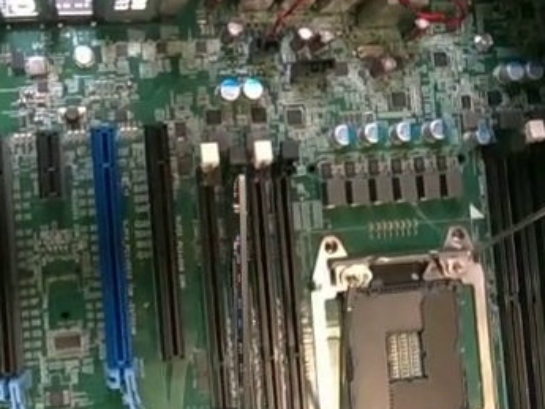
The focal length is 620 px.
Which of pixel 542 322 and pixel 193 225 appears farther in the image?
pixel 542 322

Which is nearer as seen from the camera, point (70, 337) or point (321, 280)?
point (70, 337)

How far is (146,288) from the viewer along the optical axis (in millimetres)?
239

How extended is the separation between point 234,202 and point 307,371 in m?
0.074

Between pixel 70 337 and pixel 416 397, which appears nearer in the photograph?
pixel 70 337

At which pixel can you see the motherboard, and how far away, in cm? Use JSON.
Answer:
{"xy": [70, 329], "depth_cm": 23.1}

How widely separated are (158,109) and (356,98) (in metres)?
0.083

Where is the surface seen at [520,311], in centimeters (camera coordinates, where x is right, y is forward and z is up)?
(10.4, 27.9, -4.6)

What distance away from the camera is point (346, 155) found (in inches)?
10.35

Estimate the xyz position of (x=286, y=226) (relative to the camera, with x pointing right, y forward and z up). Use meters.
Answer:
(0.005, 0.252, -0.009)

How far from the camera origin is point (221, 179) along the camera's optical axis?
0.243 meters

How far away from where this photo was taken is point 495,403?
27.6cm

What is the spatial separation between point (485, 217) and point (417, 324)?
0.055 meters

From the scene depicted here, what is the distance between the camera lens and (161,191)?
234 millimetres

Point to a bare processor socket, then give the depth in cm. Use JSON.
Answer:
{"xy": [405, 352], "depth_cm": 26.6}

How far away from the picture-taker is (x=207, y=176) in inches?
9.46

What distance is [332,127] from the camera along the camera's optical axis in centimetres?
26.2

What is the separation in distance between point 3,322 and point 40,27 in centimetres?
11.4

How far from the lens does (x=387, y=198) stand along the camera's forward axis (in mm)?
261

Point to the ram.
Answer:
(242, 281)
